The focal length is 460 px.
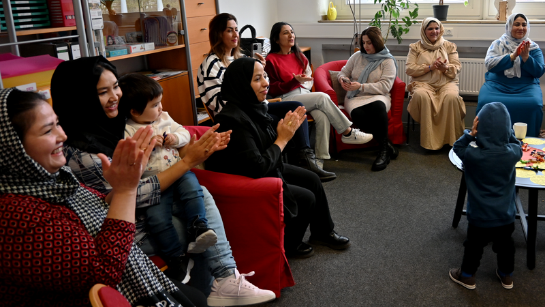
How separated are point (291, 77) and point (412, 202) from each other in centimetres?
152

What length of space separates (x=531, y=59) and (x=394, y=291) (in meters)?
2.72

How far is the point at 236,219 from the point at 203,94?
149 cm

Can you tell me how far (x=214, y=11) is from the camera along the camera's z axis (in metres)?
4.24

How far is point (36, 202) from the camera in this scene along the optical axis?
1.16m

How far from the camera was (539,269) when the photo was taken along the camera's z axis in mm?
2346

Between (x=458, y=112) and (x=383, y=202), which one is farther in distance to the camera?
(x=458, y=112)

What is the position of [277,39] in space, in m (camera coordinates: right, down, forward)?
(0.04, -1.00, 4.05)

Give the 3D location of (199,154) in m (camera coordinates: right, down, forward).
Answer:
(-0.30, 0.00, 1.90)

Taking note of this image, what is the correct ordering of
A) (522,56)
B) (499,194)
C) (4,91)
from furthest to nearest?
(522,56) → (499,194) → (4,91)

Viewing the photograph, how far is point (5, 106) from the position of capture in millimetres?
1155

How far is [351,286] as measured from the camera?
2.30m

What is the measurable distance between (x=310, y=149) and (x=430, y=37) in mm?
1614

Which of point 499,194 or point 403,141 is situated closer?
point 499,194

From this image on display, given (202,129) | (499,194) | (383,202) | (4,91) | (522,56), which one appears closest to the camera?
(4,91)

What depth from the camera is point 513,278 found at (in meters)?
2.29

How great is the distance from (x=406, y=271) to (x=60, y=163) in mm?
1802

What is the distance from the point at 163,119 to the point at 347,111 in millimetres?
2203

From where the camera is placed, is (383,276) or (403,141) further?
(403,141)

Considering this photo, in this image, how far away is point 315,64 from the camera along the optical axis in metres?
5.60

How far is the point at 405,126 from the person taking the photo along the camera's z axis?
492cm

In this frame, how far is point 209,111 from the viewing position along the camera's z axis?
3471 millimetres

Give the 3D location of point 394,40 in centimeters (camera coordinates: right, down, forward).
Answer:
(134, -124, 507)
